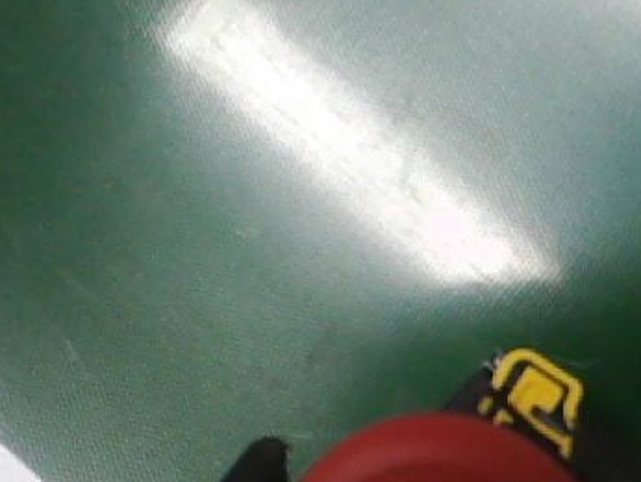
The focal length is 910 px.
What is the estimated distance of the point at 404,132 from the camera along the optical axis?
17.6 cm

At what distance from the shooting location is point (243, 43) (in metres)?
0.185

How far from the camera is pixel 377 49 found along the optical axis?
0.587ft

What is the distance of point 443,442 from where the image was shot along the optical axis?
0.308 ft

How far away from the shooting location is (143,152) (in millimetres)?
187

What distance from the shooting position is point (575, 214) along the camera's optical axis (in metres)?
0.168

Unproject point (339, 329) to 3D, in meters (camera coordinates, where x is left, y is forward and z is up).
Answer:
(-0.004, 0.176, -0.017)

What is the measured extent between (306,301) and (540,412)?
0.070 meters

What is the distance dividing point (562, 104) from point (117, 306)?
0.095 metres

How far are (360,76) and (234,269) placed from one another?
0.045 metres

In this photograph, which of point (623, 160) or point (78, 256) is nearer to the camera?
point (623, 160)

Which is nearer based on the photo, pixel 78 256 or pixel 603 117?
pixel 603 117

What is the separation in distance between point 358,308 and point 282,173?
0.031 metres

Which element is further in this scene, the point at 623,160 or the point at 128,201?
the point at 128,201

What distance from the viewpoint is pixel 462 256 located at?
6.76 inches

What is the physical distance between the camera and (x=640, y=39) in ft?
0.549

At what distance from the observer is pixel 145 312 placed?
18.4 centimetres

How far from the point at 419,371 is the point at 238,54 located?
2.84 inches

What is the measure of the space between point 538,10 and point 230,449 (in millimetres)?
103

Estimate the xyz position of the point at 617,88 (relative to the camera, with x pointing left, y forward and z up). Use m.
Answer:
(-0.056, 0.168, 0.029)

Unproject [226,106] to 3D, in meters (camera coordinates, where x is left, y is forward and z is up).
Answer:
(0.018, 0.185, 0.027)
